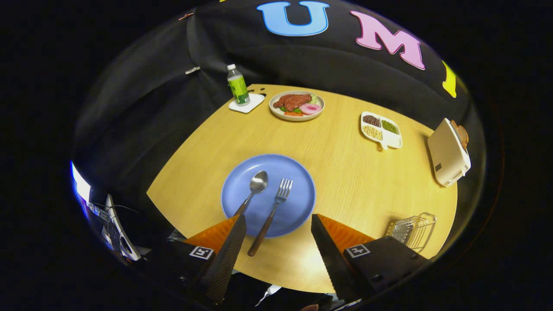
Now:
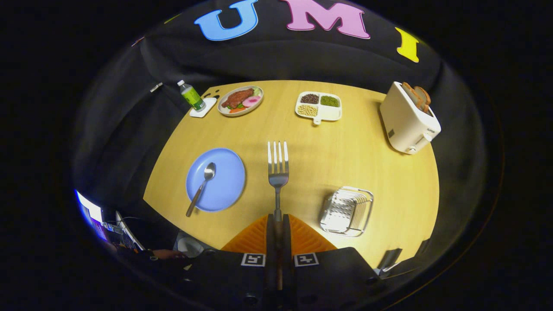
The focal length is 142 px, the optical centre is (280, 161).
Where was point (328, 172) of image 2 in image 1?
[393, 199]
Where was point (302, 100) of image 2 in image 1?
[365, 120]
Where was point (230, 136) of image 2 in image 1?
[288, 142]
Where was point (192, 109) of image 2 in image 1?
[233, 102]
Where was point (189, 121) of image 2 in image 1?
[227, 114]
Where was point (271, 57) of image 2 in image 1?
[333, 67]
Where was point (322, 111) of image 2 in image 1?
[385, 136]
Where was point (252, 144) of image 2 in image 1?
[317, 157]
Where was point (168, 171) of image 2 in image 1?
[191, 169]
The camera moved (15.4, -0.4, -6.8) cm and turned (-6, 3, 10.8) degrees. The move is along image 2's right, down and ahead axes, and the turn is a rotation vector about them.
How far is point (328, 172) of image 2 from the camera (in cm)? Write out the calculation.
Same point in image 1: (393, 199)
Lens distortion: too large to triangulate
Depth by eye ≈ 34.3 cm
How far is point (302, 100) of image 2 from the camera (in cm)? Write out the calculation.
Same point in image 1: (365, 120)
Lens distortion: too large to triangulate
Depth by eye ≈ 47.5 cm
